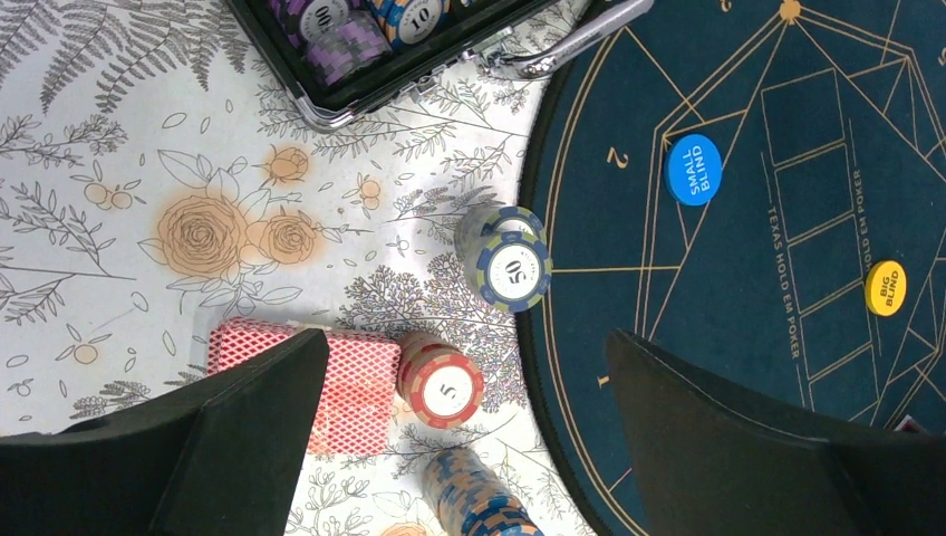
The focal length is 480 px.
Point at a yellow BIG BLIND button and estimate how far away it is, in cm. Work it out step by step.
Position in the image: (885, 289)
Opposite edges: (886, 261), (886, 316)
Size in the image = 316 - 261 = 55 px
True size: about 5.1 cm
Distance = focal length * true size / size in the image = 480 * 5.1 / 55 = 44.5 cm
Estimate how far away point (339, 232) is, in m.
0.267
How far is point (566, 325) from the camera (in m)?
0.319
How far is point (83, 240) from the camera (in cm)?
22.5
